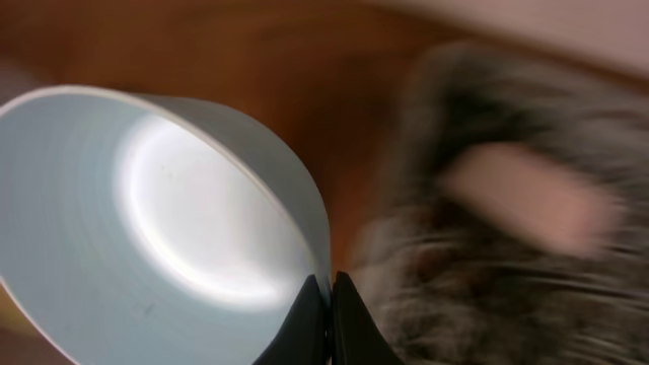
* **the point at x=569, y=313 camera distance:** 333 mm
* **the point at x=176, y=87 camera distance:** 362 mm
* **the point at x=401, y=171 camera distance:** 359 mm
